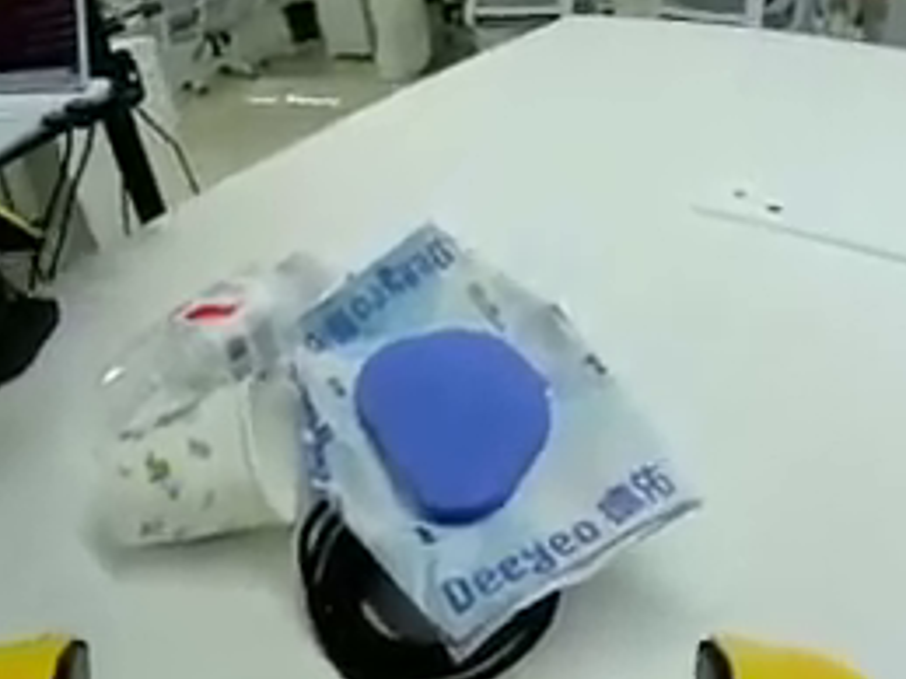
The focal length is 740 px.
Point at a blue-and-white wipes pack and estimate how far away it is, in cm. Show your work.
Pixel: (393, 383)
Endpoints: (347, 522), (582, 346)
Span in pixels = sqrt((582 - 347)^2 + (522 - 346)^2) = 294 px
Real span: about 12.3 cm
Depth = focal length * real span / span in pixels = 740 * 12.3 / 294 = 31.0 cm
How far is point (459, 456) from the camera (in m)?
0.291
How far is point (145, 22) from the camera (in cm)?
458.8
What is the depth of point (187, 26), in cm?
460.0
